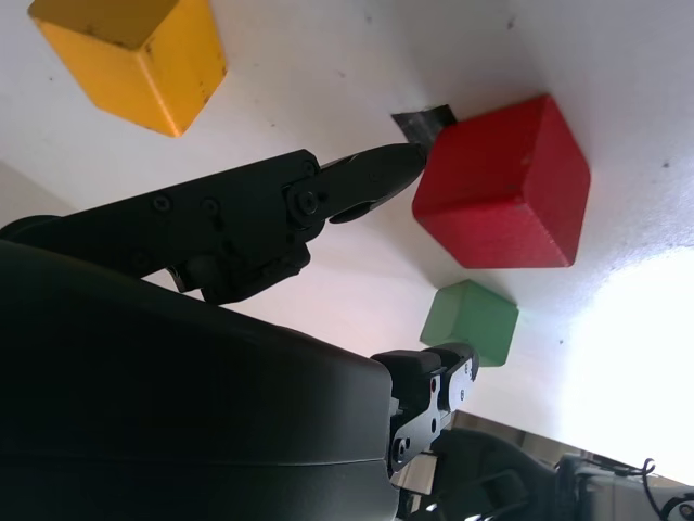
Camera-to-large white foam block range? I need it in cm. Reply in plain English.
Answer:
The camera can't see the large white foam block from here.
Tell me the distance between the camera and point (398, 23). I need it in cm. Reply in plain English.
Answer:
Depth: 15.7 centimetres.
Give a pixel on the yellow cube block, and its distance along the optical axis in cm.
Answer:
(136, 55), 15.4 centimetres
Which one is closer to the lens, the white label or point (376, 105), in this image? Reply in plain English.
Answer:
I can't find the white label in this picture.
